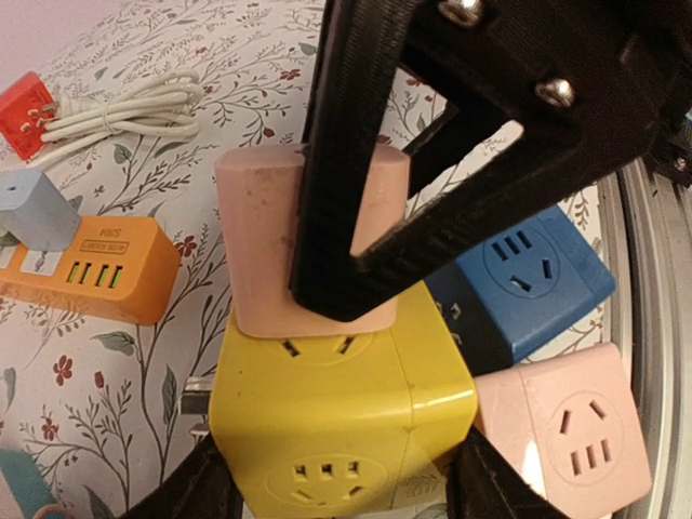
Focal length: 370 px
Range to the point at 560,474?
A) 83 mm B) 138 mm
A
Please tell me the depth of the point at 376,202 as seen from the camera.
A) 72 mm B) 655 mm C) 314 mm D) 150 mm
A
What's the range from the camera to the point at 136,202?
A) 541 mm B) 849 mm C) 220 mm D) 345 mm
C
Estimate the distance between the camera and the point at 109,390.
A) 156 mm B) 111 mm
A
